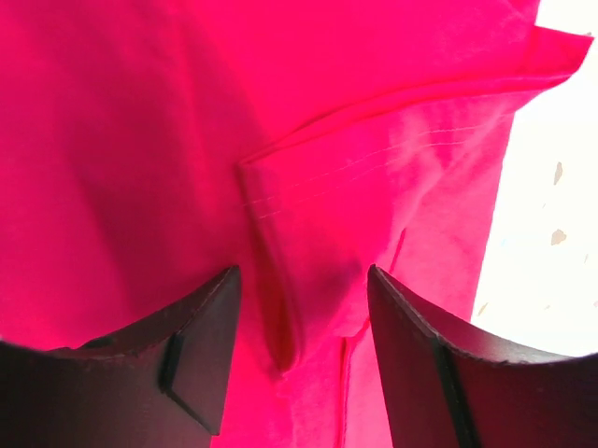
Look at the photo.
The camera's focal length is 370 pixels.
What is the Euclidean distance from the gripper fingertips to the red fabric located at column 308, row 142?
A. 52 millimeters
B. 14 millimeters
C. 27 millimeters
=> A.
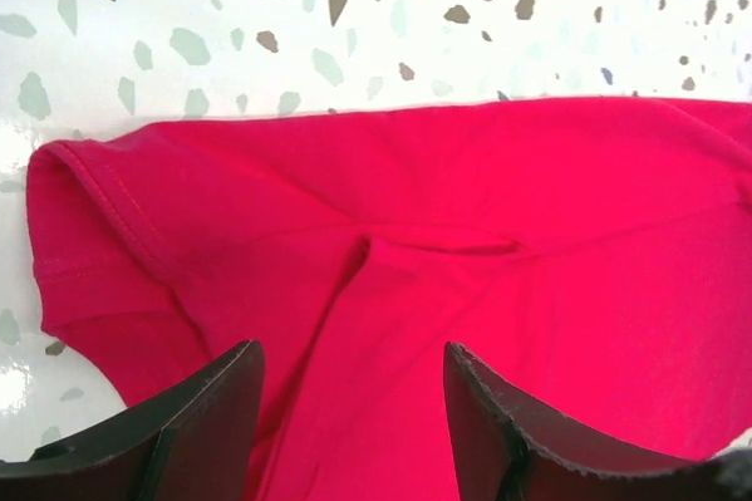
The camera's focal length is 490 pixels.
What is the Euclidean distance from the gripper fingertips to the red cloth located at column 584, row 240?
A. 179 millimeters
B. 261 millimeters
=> B.
